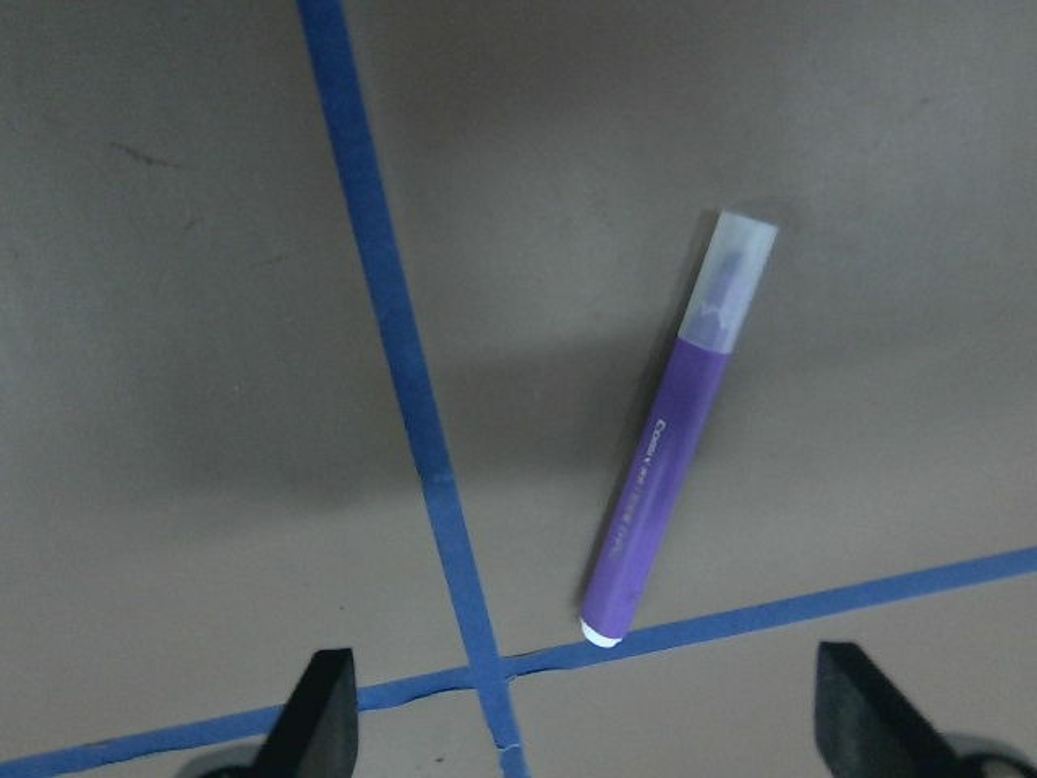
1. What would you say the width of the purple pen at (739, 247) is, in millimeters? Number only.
15
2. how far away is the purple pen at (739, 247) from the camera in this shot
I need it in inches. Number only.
7.7
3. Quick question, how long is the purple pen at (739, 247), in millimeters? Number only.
133
